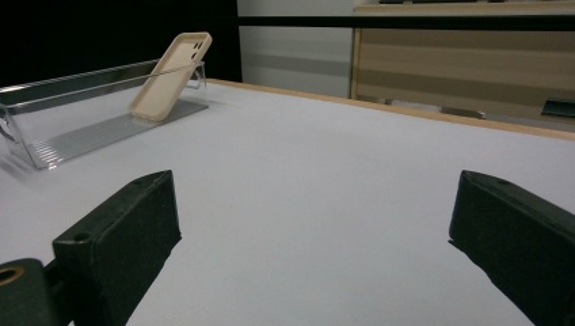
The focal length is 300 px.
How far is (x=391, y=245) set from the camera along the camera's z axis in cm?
21.0

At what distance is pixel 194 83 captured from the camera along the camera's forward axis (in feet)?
1.529

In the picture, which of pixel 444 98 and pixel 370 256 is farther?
pixel 444 98

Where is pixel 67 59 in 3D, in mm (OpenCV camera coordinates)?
(-752, -354, 1001)

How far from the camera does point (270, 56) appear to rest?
1.731 m

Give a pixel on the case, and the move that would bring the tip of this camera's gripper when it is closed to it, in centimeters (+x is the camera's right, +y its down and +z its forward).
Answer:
(170,75), offset (-17.7, -13.2, 31.0)

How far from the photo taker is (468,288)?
0.177 meters

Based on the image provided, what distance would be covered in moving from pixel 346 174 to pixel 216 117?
0.793ft

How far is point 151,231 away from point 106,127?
0.358 meters

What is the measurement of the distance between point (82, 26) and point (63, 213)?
1049 mm

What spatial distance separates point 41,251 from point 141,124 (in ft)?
0.751

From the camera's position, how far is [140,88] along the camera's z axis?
1.283 feet

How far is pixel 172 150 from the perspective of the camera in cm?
35.6

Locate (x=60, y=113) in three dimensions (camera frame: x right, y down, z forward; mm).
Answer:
(-250, -54, 322)

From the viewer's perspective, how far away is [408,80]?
4.598 feet

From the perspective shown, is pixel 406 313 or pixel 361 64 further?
pixel 361 64

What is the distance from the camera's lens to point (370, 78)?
149.6cm

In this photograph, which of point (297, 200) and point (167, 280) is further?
point (297, 200)
